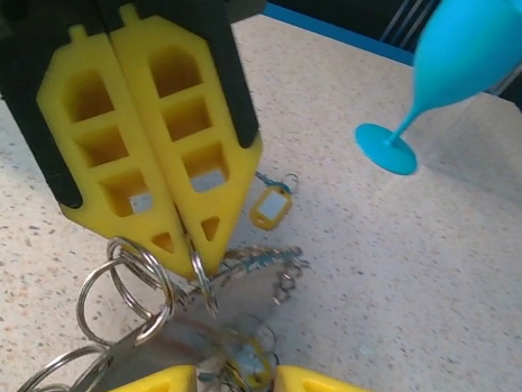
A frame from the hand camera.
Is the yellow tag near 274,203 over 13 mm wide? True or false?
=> True
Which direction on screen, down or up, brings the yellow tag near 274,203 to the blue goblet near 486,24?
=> Up
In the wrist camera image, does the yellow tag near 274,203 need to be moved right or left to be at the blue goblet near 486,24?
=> Right
